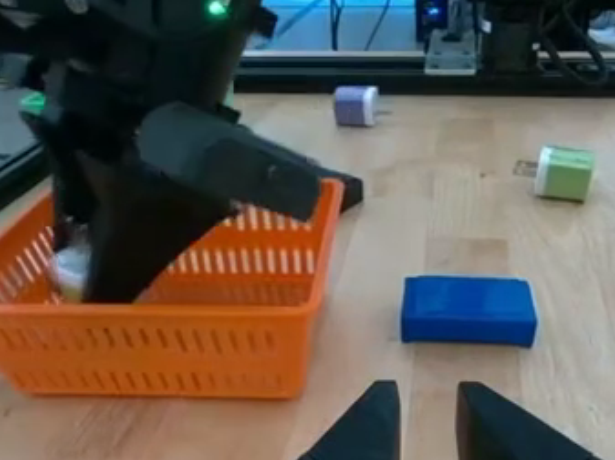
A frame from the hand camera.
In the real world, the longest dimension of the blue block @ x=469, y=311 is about 0.061 metres.
